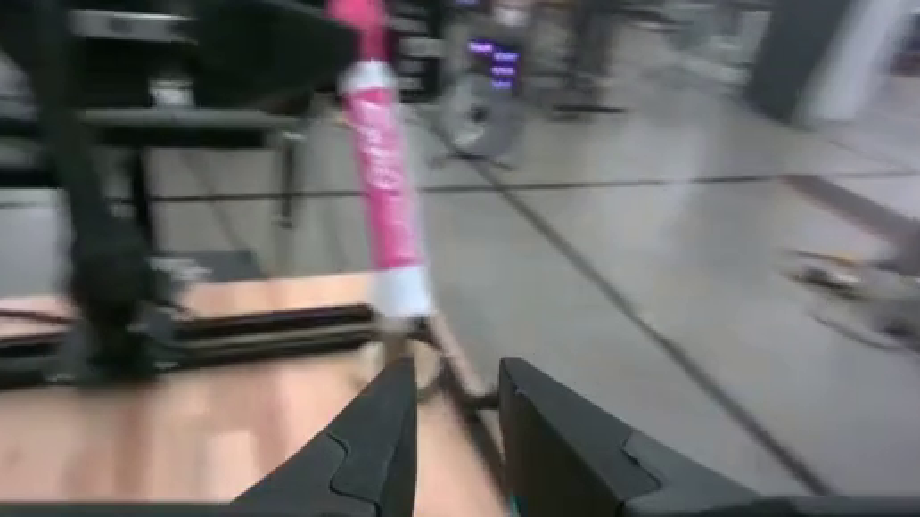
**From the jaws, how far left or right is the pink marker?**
21 millimeters to the left

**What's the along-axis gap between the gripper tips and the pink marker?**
123 millimeters

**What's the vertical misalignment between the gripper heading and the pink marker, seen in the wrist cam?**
38 millimeters up

